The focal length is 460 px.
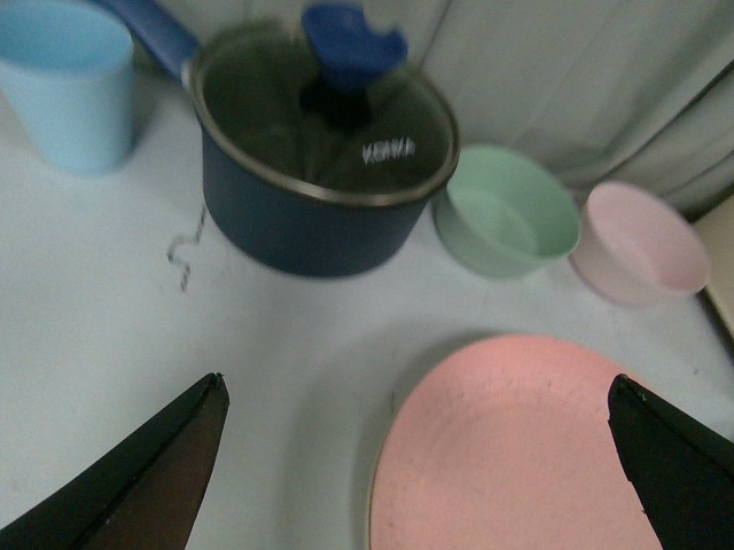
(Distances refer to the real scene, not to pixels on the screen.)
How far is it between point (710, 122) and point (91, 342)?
47.3cm

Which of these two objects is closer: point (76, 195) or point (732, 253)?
point (76, 195)

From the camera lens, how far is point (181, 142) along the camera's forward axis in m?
0.351

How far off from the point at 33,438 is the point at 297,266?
0.164m

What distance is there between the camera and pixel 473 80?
0.344m

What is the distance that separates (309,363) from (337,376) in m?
0.019

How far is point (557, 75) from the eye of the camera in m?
0.331

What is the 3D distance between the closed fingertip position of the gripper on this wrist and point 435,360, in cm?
20.8

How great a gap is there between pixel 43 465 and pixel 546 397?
0.936ft

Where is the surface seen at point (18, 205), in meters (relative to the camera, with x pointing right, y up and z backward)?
(-0.217, 0.048, -0.283)

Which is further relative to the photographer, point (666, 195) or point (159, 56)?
point (666, 195)

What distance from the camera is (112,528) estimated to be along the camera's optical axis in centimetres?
6.4

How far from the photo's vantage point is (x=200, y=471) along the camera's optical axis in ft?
0.288

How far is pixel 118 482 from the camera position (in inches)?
2.66

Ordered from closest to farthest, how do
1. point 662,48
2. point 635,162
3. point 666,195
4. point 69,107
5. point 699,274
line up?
point 69,107 → point 662,48 → point 699,274 → point 635,162 → point 666,195

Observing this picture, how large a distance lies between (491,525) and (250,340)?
172mm

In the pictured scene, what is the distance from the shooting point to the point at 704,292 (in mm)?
439

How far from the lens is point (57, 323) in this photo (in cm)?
24.9

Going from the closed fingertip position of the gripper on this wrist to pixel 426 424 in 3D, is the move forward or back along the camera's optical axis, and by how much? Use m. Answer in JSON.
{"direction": "forward", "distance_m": 0.162}

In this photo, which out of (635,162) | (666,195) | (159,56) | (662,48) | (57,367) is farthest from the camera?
(666,195)

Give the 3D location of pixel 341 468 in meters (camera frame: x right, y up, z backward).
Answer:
(-0.014, -0.101, -0.247)

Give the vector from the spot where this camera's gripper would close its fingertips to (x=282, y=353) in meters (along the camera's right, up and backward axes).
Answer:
(-0.060, -0.022, -0.176)

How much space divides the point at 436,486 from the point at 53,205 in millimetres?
291

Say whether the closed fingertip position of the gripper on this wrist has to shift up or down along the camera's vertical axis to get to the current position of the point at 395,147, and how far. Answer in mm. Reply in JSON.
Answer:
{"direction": "up", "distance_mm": 101}

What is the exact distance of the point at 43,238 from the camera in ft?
0.903

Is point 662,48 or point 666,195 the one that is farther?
point 666,195

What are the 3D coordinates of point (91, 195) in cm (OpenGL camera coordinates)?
(-18.4, 5.8, -30.3)
